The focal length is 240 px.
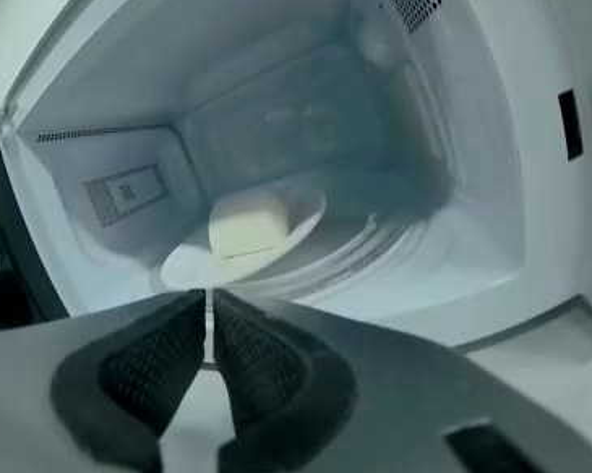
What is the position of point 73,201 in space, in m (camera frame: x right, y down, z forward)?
(-0.202, -0.022, 0.164)

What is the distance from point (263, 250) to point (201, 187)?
24.3 centimetres

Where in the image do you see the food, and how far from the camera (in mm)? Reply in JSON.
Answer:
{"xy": [252, 222], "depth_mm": 176}

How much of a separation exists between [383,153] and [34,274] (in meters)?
0.399

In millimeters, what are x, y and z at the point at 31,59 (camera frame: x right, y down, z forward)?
(-166, -111, 68)

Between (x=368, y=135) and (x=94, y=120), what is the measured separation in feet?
1.100

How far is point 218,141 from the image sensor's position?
13.83 inches

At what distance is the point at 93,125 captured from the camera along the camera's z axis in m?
0.173

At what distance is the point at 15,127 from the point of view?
94 millimetres

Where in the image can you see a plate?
[184,268]

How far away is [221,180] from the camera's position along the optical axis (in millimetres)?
376

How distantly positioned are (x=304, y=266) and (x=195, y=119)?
1.019ft

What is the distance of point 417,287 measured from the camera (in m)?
0.119

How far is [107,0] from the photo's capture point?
0.057 metres

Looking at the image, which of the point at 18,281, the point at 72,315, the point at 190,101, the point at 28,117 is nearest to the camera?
the point at 28,117

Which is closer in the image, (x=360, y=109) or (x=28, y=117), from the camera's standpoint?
(x=28, y=117)

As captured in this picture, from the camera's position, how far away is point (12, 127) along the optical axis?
94mm

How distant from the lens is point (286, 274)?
15.6cm

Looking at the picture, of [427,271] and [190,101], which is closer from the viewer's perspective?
[427,271]
